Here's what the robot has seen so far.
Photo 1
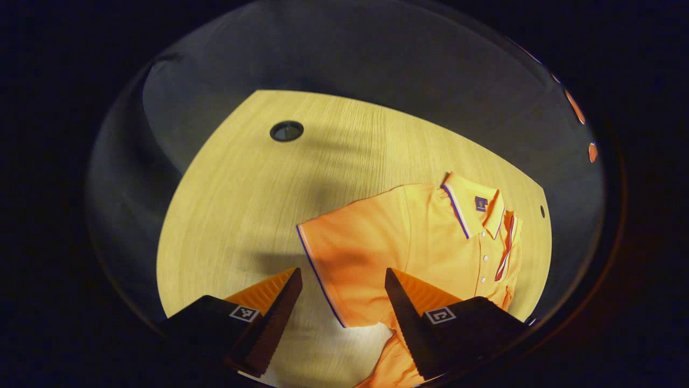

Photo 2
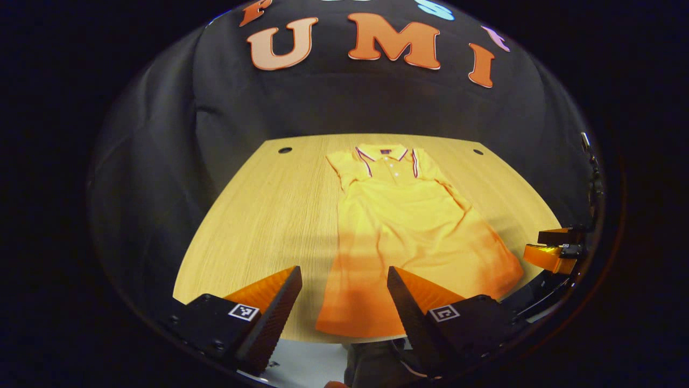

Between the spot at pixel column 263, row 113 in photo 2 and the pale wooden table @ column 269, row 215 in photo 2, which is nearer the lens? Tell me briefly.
Pretty sure it's the pale wooden table @ column 269, row 215 in photo 2.
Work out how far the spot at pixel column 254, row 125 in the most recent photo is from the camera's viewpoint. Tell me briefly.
Close to 61.2 cm.
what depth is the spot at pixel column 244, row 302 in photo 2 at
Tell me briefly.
7.4 cm, roughly.
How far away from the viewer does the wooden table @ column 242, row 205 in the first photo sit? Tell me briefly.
Around 19.9 cm.
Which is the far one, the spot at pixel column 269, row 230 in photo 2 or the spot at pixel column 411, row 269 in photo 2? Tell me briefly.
The spot at pixel column 269, row 230 in photo 2, I'd say.
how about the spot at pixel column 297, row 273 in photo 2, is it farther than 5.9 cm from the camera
Yes.
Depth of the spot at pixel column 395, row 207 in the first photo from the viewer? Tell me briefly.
I'd estimate 22.7 cm.
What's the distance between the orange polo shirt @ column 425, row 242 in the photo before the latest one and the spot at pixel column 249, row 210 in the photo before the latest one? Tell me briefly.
Straight line: 23.6 cm.
